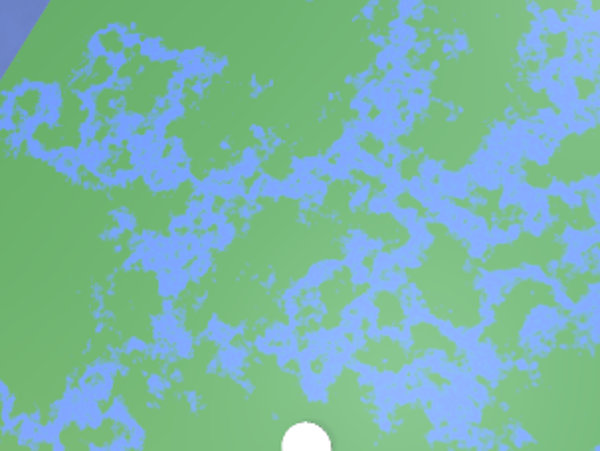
Input: The coin located at column 305, row 448 and the point at column 22, row 220: which one is nearer to the camera?
Output: the coin located at column 305, row 448
Input: how far away is the point at column 272, row 95 from the camera in this shot
Output: about 32.4 centimeters
Input: depth of the point at column 375, row 222
Output: about 30.5 centimeters
